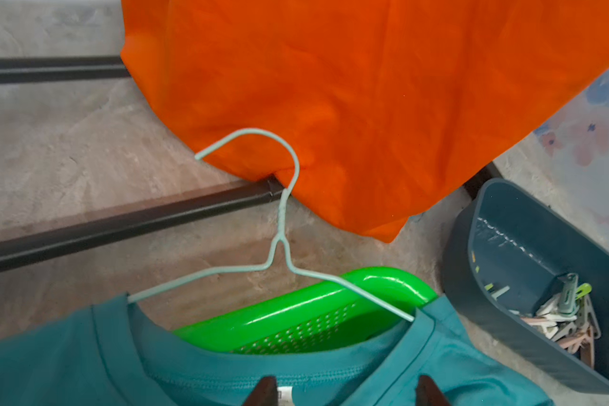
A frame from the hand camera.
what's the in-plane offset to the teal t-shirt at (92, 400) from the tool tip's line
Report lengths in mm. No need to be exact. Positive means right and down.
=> -114, 49
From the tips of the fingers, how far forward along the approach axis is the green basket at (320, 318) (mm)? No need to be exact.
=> 100
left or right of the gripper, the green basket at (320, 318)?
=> left
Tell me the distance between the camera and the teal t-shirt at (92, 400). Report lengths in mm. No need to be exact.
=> 143
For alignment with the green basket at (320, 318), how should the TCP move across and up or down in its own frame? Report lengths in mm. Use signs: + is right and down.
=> -18, 75
